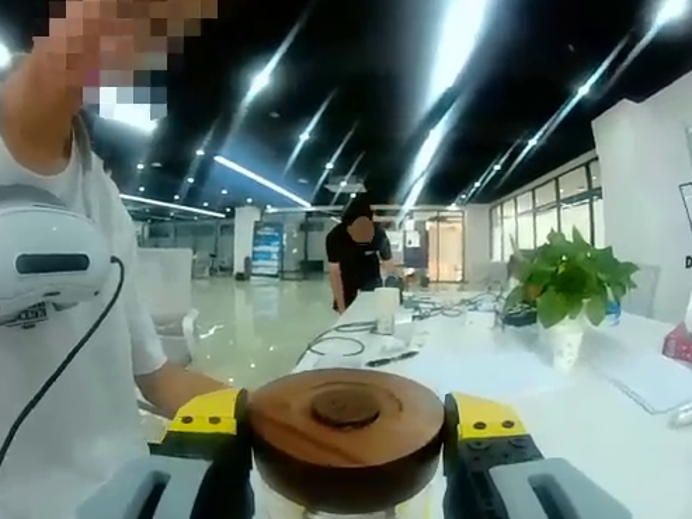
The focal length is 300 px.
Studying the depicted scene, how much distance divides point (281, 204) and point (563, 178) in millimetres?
5284

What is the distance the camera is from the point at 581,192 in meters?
3.419

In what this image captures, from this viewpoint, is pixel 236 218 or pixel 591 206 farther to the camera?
pixel 236 218

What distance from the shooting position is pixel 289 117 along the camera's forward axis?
3.542 meters

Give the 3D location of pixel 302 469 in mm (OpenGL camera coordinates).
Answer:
(-12, -57, -66)

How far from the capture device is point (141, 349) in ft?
1.153

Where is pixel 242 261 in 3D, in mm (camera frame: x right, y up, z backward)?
(-2115, -51, -5846)

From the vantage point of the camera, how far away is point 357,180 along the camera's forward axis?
548.7 centimetres

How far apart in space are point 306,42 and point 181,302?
2358 mm

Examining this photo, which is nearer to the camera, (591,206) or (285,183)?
(591,206)

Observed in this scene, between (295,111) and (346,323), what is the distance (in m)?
3.278

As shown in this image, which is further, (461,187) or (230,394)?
(461,187)

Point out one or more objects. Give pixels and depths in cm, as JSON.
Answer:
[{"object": "wooden lid", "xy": [347, 434], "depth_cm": 7.7}]

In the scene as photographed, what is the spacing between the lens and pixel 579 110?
2.473 meters

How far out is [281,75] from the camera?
8.684ft

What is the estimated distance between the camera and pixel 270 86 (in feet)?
9.316

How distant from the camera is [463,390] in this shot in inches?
17.60

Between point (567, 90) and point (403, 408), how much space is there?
3.798m
